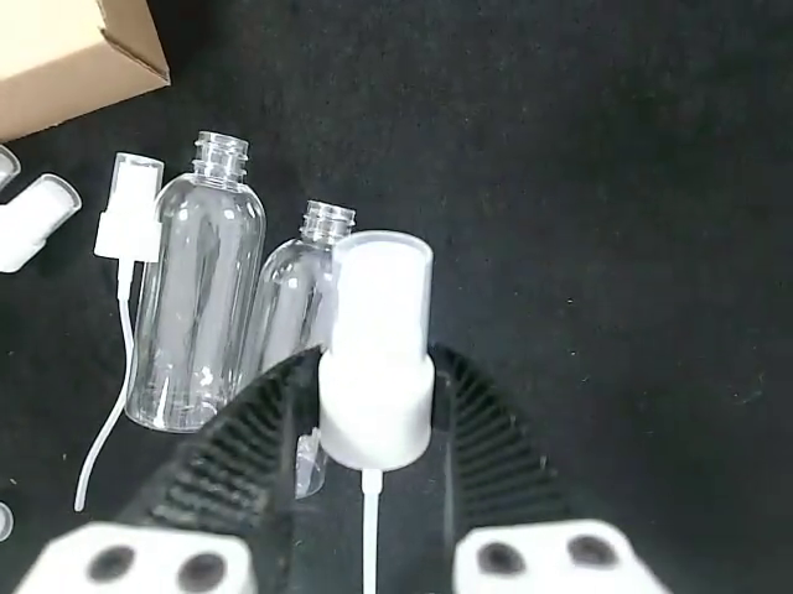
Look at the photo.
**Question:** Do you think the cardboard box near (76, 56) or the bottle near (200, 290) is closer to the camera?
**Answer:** cardboard box

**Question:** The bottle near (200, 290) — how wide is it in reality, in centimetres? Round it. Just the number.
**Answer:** 5

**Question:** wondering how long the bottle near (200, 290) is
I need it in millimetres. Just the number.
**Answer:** 119

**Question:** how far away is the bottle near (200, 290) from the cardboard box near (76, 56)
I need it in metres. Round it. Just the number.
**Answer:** 0.09

